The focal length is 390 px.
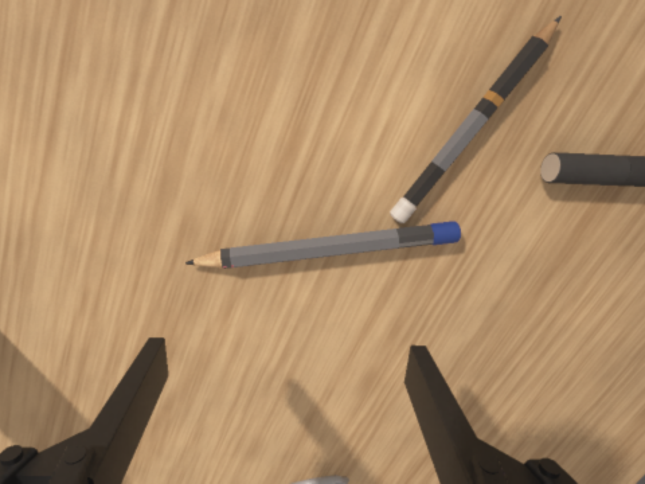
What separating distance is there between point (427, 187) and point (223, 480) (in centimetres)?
23.2

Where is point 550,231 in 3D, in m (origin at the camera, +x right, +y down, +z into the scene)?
(0.118, -0.005, 0.214)

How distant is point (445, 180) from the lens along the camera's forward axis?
197mm

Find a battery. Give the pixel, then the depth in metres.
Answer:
[601, 170], 0.187 metres

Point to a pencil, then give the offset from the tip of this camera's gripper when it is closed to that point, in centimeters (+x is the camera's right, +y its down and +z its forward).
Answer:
[332,246], offset (1.8, -4.2, 4.7)

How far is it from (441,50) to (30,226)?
0.678 ft

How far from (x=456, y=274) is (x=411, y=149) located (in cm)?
7.4

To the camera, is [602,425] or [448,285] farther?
[602,425]

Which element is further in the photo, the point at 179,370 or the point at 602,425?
the point at 602,425

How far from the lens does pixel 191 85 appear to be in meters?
0.167

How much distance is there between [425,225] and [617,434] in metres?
0.221

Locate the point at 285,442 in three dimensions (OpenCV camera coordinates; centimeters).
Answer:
(-2.4, 13.0, 25.5)

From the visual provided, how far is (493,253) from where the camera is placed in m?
0.215

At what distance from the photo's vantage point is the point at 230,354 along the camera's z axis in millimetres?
224

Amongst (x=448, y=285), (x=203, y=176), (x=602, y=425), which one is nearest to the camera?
(x=203, y=176)

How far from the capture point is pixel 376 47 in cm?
17.0

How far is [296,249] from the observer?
0.627ft

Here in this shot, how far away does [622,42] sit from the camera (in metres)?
0.180

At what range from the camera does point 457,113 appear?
18.4 cm
